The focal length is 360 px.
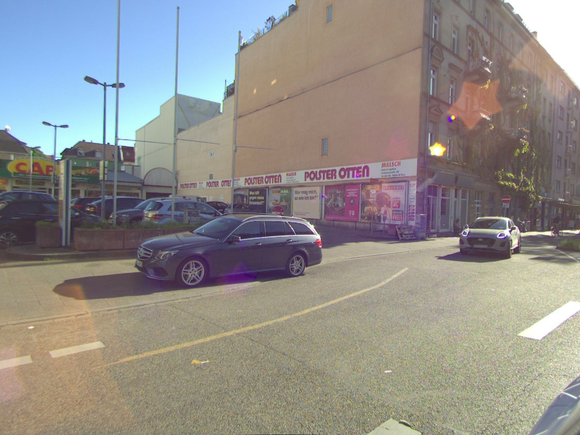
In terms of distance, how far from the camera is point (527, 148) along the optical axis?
34007mm

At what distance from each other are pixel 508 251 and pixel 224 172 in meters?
34.3

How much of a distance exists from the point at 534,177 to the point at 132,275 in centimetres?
3896

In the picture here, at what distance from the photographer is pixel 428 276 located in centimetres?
898

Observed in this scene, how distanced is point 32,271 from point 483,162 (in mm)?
29421

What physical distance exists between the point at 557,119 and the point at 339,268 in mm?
43509

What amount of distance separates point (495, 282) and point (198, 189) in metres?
45.9

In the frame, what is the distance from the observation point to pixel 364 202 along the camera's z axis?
80.7 feet

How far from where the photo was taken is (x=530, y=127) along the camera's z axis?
3520 cm

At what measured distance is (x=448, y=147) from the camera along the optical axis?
23.7m

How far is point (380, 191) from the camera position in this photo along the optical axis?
23.5m

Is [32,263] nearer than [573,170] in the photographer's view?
Yes

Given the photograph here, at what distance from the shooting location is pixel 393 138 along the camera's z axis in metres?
22.9

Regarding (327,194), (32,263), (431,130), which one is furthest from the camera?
(327,194)

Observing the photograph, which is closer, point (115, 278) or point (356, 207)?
point (115, 278)

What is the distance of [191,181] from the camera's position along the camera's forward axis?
52.5 m

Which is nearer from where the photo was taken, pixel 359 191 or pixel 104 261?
pixel 104 261

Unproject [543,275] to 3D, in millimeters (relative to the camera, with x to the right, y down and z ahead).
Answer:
(6554, 1440, 9430)

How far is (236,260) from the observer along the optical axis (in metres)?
8.14

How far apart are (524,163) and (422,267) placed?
30.0m

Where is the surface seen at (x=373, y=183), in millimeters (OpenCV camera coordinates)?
(4726, -1879, 20539)

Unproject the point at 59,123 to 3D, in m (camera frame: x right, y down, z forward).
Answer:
(-16.33, -6.39, 25.20)

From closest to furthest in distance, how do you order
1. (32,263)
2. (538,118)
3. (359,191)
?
(32,263)
(359,191)
(538,118)
